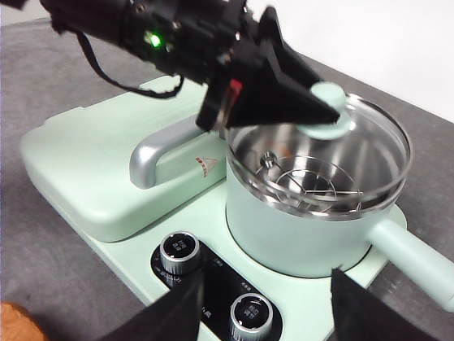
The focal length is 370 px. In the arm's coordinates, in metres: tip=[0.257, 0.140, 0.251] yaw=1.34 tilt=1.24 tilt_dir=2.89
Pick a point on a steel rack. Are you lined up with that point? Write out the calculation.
Steel rack: at (313, 183)
Spot straight below the gripper: below the picture
Gap right in the picture ≈ 0.053 m
Gap up in the picture ≈ 0.211 m
Picture right, in the arm's axes = (cos(yaw), sin(yaw)) = (cos(1.34), sin(1.34)) = (0.229, 0.973)
Picture up, in the arm's axes = (-sin(yaw), cos(yaw)) = (-0.973, 0.229)
Move = gap right * picture right + gap up * picture up = 0.053 * (0.229, 0.973) + 0.211 * (-0.973, 0.229) = (-0.193, 0.100) m
New position = tip + move = (0.257, 0.140) + (-0.193, 0.100) = (0.064, 0.240) m
Length of the move = sqrt((-0.193)^2 + 0.100^2) = 0.217 m
Lined up (within 0.02 m)? 0.217 >= 0.02, so no
